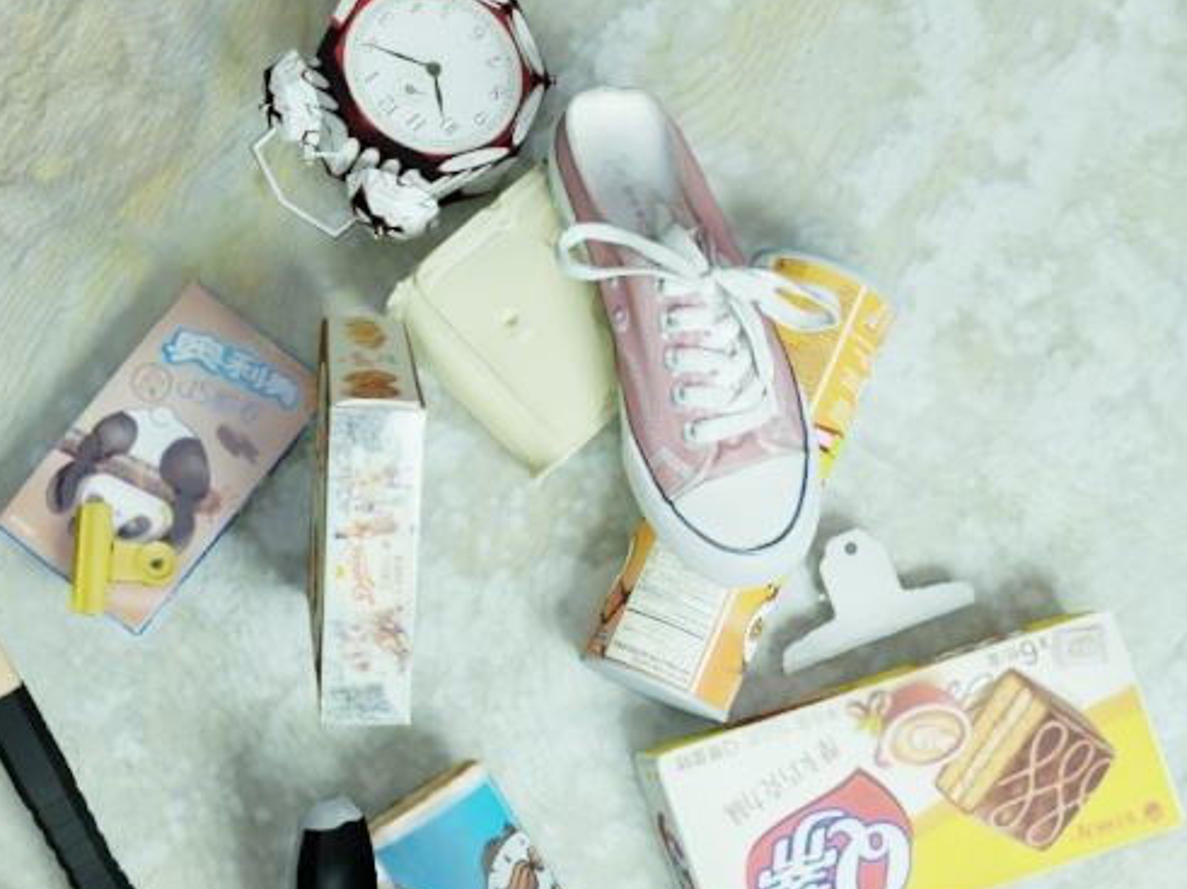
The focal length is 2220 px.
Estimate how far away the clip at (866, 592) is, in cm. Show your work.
Opposite edges: (781, 665), (975, 589)
Real size across the line of sight ≈ 10.2 cm
Apparent size = √((975 − 781)² + (665 − 589)²) = 208 px
Depth = focal length × real size ÷ apparent size = 2220 × 10.2 ÷ 208 = 108.9 cm
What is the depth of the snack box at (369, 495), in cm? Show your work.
Opposite edges: (374, 315), (361, 726)
Real size across the line of sight ≈ 18.3 cm
Apparent size = √((374 − 361)² + (726 − 315)²) = 411 px
Depth = focal length × real size ÷ apparent size = 2220 × 18.3 ÷ 411 = 98.8 cm
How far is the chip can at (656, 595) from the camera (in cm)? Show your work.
Opposite edges: (841, 266), (649, 697)
Real size across the line of sight ≈ 22.4 cm
Apparent size = √((841 − 649)² + (697 − 266)²) = 472 px
Depth = focal length × real size ÷ apparent size = 2220 × 22.4 ÷ 472 = 105.4 cm
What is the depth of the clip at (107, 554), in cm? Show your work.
Opposite edges: (99, 499), (99, 615)
Real size across the line of sight ≈ 5.3 cm
Apparent size = 615 − 499 = 116 px
Depth = focal length × real size ÷ apparent size = 2220 × 5.3 ÷ 116 = 101.4 cm
